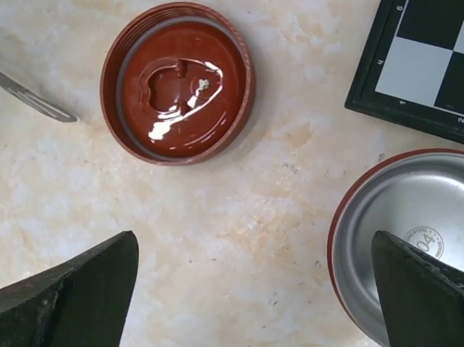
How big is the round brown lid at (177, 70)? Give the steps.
True size ≈ 11.6 cm
Endpoints: (177, 3), (177, 164)
Size in pixels = 164 − 3 = 161 px
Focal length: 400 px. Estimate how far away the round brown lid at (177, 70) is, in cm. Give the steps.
Distance = focal length × true size ÷ size in pixels = 400 × 11.6 ÷ 161 = 28.8 cm
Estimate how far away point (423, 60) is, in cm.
24.3
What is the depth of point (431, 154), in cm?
20.6
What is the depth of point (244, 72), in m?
0.282
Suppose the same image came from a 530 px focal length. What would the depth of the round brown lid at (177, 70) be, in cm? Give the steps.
Distance = focal length × true size ÷ size in pixels = 530 × 11.6 ÷ 161 = 38.2 cm
